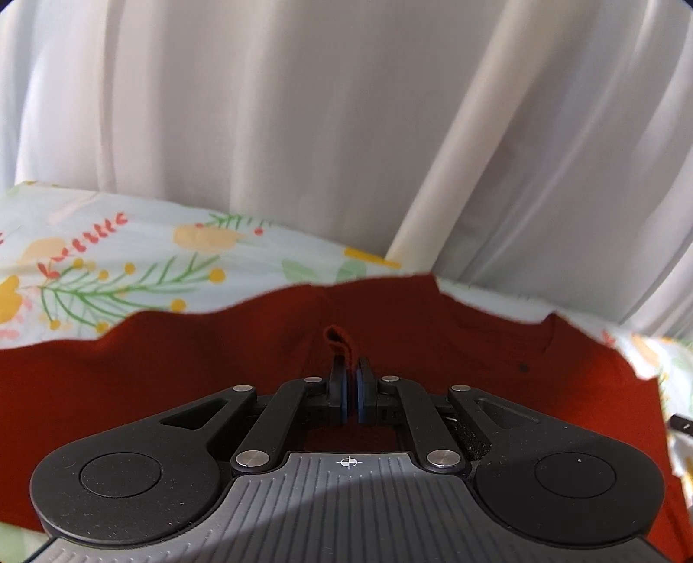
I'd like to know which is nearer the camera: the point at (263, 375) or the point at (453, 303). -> point at (263, 375)
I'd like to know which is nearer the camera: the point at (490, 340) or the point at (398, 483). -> point at (398, 483)
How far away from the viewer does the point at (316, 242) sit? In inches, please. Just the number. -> 11.8
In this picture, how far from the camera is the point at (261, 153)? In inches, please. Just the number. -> 10.7
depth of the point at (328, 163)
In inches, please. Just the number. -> 11.1
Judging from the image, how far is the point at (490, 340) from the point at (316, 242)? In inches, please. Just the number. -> 7.1
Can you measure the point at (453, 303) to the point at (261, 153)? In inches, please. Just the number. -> 8.7
